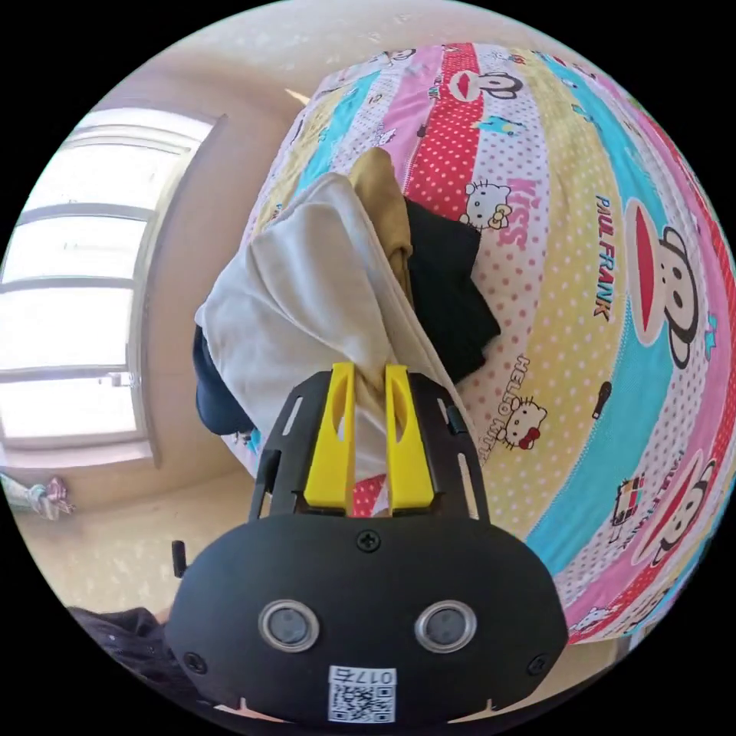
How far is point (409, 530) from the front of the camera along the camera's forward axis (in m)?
0.047

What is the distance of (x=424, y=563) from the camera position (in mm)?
39

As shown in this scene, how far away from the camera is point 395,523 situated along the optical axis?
49 millimetres

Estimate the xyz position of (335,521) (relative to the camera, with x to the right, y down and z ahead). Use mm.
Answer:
(-9, 38, 49)

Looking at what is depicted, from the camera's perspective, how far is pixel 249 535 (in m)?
0.043

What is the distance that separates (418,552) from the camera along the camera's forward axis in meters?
0.042

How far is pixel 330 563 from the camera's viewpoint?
0.040 m

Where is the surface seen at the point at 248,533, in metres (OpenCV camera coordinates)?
(-0.033, 0.043, 0.044)

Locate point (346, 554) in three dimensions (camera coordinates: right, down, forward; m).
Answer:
(-0.005, 0.043, 0.042)

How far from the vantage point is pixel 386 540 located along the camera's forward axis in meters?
0.045

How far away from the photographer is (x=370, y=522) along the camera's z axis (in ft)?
0.161

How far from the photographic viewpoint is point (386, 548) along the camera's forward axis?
0.043m
